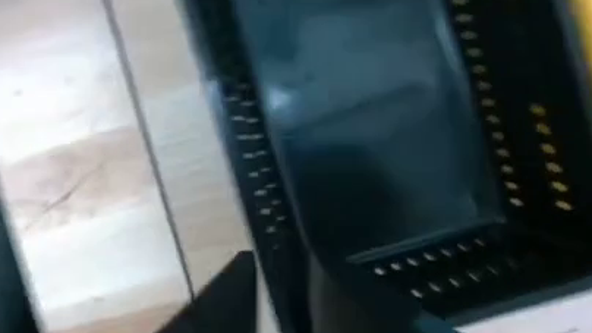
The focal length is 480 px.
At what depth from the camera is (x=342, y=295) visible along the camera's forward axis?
81mm

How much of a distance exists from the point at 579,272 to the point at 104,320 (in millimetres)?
230

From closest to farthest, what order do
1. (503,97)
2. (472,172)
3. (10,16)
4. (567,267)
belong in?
(567,267), (503,97), (472,172), (10,16)

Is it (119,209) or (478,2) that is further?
(119,209)

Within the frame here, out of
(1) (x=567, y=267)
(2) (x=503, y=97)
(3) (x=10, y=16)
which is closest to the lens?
(1) (x=567, y=267)

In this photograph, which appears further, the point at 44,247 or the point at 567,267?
the point at 44,247

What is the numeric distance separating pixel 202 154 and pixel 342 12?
0.103 m

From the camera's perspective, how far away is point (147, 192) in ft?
0.848

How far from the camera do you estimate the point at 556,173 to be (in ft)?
0.595

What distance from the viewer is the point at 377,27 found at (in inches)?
8.92

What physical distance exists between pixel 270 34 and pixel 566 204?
13.8 cm

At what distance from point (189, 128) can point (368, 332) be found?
208mm

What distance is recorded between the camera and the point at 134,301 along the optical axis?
259 millimetres

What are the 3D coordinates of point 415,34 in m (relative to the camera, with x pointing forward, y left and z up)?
(0.227, -0.053, 0.060)

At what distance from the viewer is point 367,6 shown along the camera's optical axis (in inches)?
8.92

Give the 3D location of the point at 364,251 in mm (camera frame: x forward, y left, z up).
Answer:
(219, -30, -39)

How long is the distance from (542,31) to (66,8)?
0.750ft

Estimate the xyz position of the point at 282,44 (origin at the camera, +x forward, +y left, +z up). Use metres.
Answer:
(0.223, 0.007, 0.056)

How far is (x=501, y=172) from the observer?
21.8 centimetres

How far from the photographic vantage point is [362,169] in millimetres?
224

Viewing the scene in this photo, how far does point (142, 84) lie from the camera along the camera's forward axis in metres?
0.257

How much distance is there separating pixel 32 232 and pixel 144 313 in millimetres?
80

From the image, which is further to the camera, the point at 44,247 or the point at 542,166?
the point at 44,247
